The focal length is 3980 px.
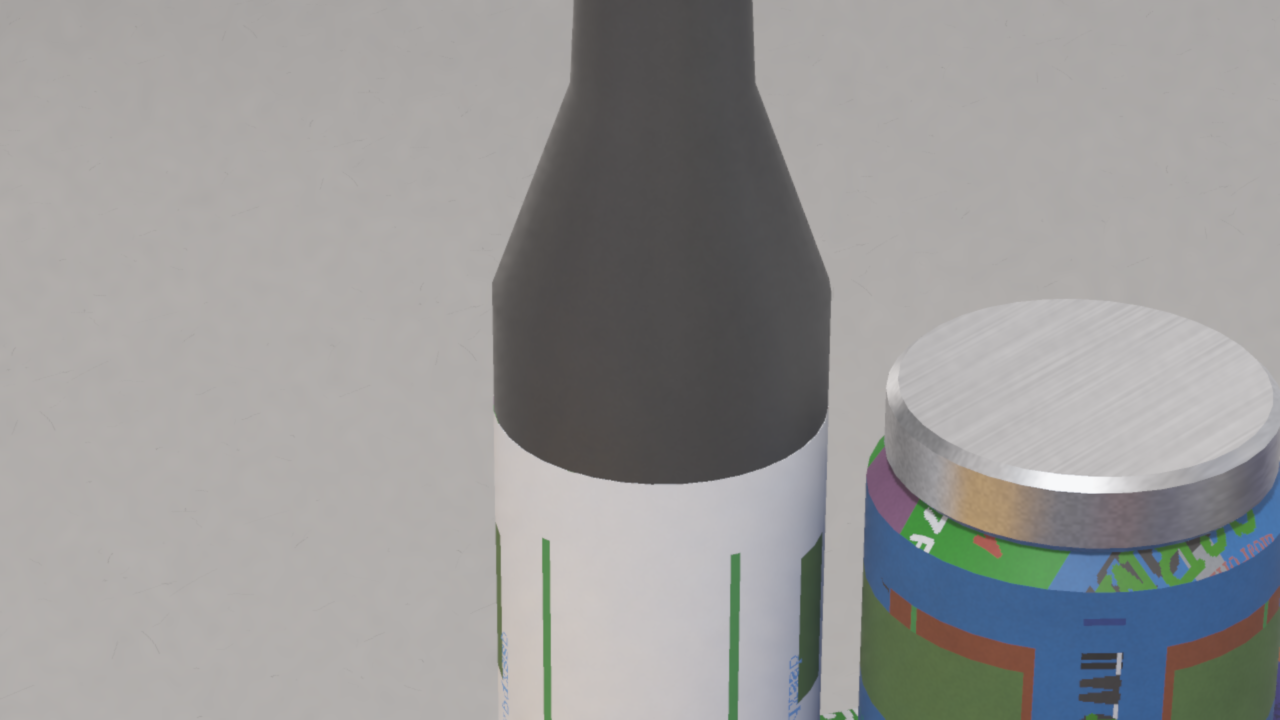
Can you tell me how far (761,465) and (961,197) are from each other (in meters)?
2.342

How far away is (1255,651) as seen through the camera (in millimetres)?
709

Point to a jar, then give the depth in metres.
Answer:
(1073, 522), 0.683 metres

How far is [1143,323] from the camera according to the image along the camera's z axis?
0.731 metres

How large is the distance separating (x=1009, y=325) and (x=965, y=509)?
0.170 ft

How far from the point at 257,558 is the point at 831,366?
46.0cm

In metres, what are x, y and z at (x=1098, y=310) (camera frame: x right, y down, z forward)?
(0.085, -0.009, 0.735)

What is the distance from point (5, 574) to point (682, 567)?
1.883 meters

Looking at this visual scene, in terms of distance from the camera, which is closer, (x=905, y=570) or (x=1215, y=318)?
(x=905, y=570)

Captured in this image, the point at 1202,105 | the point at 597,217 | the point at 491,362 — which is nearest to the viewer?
the point at 597,217

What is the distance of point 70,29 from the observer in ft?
10.817

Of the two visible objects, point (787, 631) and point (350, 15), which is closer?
point (787, 631)

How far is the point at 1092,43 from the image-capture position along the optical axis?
129.01 inches

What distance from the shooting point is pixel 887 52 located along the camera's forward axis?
326.0 centimetres

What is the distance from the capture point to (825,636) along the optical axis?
8.096 ft

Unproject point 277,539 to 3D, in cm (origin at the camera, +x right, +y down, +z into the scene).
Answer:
(-23.4, 11.6, 257.0)

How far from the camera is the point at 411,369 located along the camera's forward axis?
2774mm

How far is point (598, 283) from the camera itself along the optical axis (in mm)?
677
